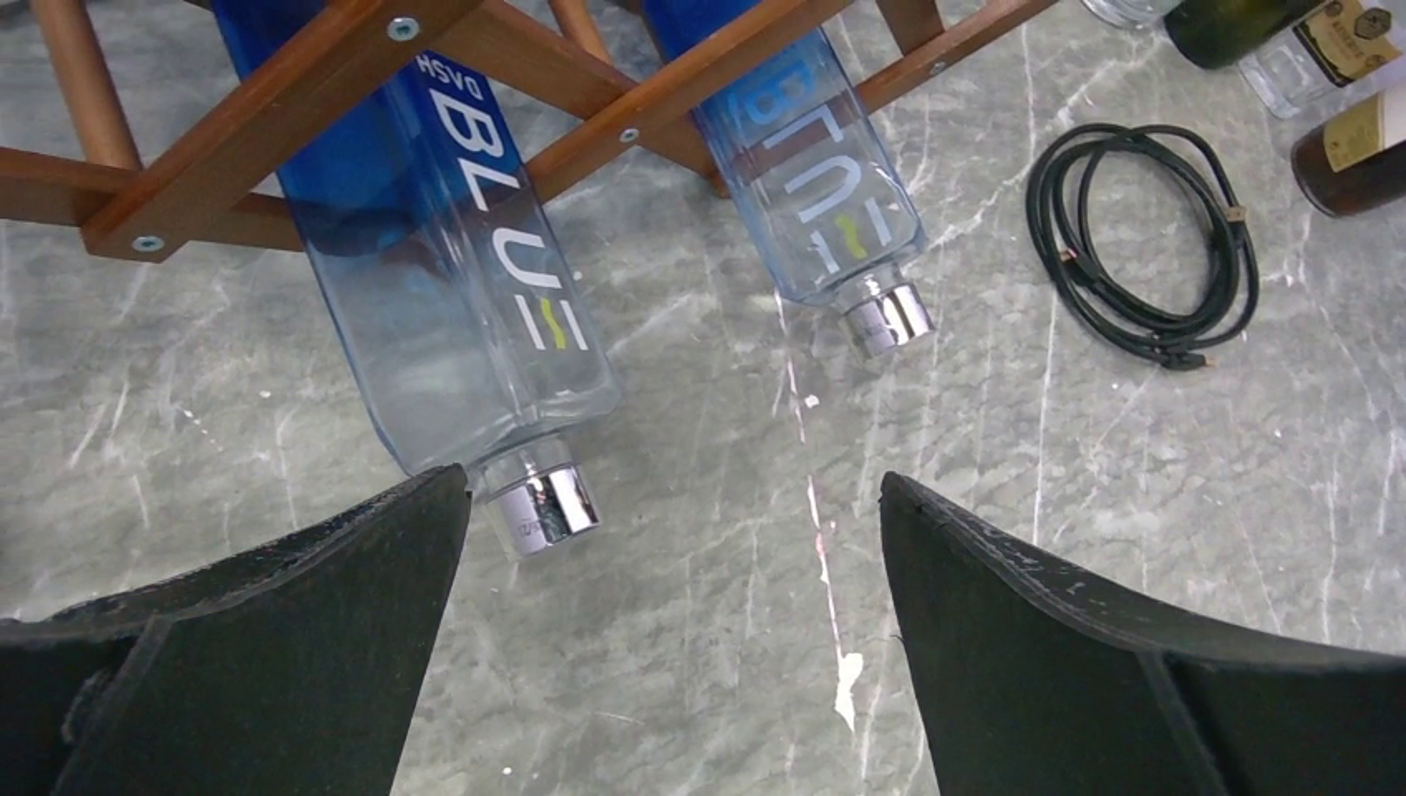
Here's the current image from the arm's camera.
Q: Could you tell me whether the silver cap near (891, 322) would fit into a gap 1 cm wide?
A: No.
Q: Estimate the distance from the camera to the silver cap near (891, 322).
A: 28.1 cm.
Q: Along whichever side is longest, how long is the silver cap near (891, 322)?
A: 2.9 cm.
